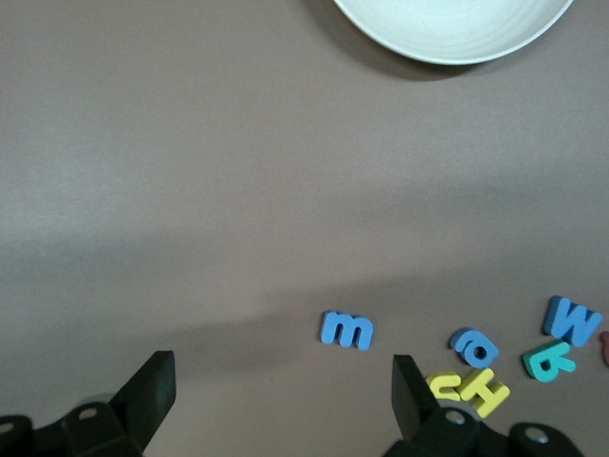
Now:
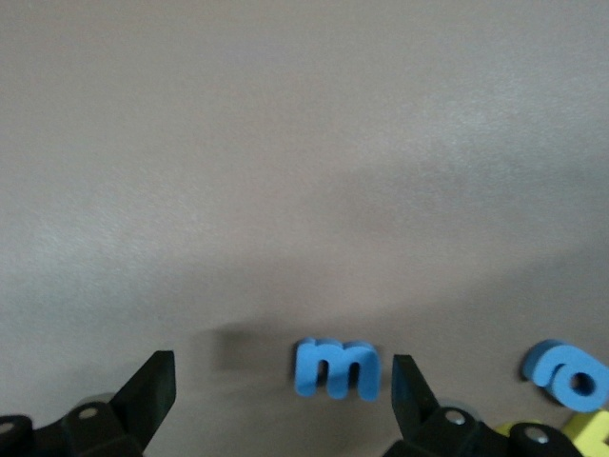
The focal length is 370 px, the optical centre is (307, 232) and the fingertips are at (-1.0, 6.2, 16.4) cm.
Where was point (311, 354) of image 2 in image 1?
[333, 319]
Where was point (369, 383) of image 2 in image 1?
[365, 339]
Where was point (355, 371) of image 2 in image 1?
[357, 332]
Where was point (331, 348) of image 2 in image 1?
[346, 317]
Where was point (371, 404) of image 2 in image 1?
[363, 352]
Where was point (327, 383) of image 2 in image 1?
[341, 337]
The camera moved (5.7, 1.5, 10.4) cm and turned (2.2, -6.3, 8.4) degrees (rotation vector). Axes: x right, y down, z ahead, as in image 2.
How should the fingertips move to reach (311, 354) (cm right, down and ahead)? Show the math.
In image 1: (333, 319)
Lens distortion: small
With the camera's turn undone = (333, 319) rotated by (-2.2, 6.3, -8.4) degrees = (389, 328)
Parallax in x = 389 - 311 = 78 px
Pixels from centre = 389 - 307 = 82 px
Depth = (focal length × move right - pixels from centre × move ahead) / parallax = (370 × 5.7 - 82 × 10.4) / 78 = (2109 - 852.8) / 78 = 1256.2 / 78 = 16.1 cm
Right of the camera = (x - centre x) × depth / focal length = (311 - 307) × 16.1 / 370 = 0.2 cm
Down from the camera = (y - centre y) × depth / focal length = (354 - 232) × 16.1 / 370 = 5.3 cm
From the fingertips = (right, down, depth) - fingertips = (0.2, 5.3, 16.1) - (-1.0, 6.2, 16.4) = (1.2, -0.9, -0.3) cm
If I closed now, would that point be between the fingertips? yes
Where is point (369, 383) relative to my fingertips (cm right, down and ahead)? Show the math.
In image 1: (365, 339)
Lens distortion: small
With the camera's turn undone = (365, 339) rotated by (-2.2, 6.3, -8.4) degrees = (425, 344)
Parallax in x = 425 - 369 = 56 px
Pixels from centre = 425 - 307 = 118 px
Depth = (focal length × move right - pixels from centre × move ahead) / parallax = (370 × 5.7 - 118 × 10.4) / 56 = (2109 - 1227.2) / 56 = 881.8 / 56 = 15.7 cm
Right of the camera = (x - centre x) × depth / focal length = (369 - 307) × 15.7 / 370 = 2.6 cm
Down from the camera = (y - centre y) × depth / focal length = (383 - 232) × 15.7 / 370 = 6.4 cm
From the fingertips = (right, down, depth) - fingertips = (2.6, 6.4, 15.7) - (-1.0, 6.2, 16.4) = (3.6, 0.2, -0.7) cm
If I closed now, would that point be between the fingertips? maybe
